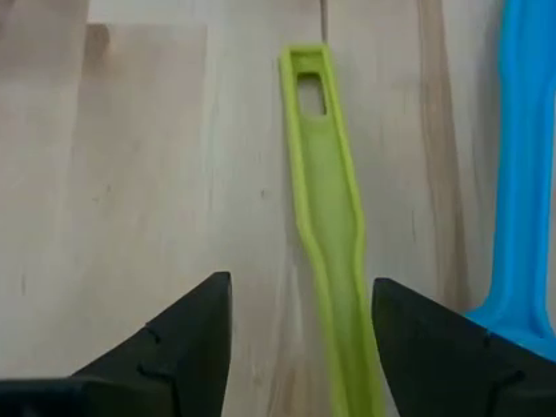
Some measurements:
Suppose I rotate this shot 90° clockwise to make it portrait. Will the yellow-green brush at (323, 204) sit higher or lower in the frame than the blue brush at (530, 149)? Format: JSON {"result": "higher"}
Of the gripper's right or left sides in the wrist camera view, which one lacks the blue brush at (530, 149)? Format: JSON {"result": "left"}
